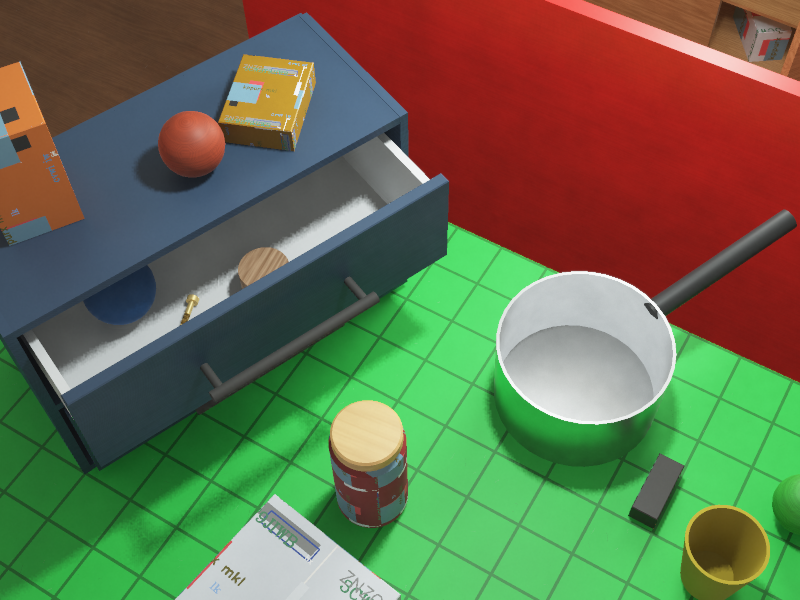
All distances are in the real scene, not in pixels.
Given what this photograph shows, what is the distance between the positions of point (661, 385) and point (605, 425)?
0.106 m

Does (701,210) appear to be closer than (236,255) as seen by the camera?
No

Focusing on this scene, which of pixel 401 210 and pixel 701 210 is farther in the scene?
pixel 701 210

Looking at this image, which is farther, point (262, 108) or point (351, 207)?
point (351, 207)

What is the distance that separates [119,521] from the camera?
107.3 cm

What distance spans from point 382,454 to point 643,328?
326 mm

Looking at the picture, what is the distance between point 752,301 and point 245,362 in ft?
2.360

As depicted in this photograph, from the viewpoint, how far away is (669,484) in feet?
3.477

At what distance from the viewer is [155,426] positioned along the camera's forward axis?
0.966 m

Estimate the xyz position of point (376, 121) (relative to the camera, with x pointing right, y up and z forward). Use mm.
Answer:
(-21, 161, 1010)

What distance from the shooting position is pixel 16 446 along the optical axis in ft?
3.674

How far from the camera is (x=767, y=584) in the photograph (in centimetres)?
102.8

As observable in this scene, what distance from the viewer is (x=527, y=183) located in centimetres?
147.2

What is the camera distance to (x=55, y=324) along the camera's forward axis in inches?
40.89

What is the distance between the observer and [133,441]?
96.1cm

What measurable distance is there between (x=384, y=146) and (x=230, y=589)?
42.1 cm

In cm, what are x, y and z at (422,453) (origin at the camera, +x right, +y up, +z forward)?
(2.2, -15.2, 110.7)

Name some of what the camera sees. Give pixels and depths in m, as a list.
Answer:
- cup (722, 552): 1.035 m
- pot (597, 355): 1.161 m
